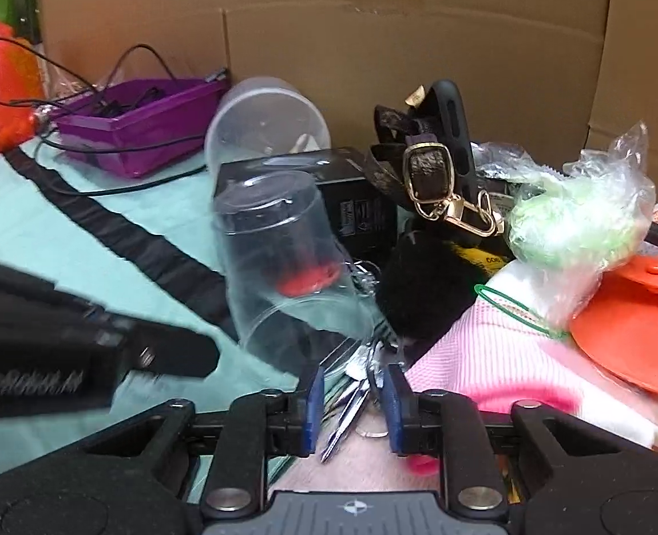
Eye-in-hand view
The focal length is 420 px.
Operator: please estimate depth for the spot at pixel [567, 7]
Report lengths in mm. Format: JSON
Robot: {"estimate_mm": 202}
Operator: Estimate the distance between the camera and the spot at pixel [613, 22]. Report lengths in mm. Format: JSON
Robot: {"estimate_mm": 186}
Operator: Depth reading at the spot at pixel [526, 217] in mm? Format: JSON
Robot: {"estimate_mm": 165}
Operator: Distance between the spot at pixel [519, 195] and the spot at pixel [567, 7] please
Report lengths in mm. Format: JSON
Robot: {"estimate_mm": 150}
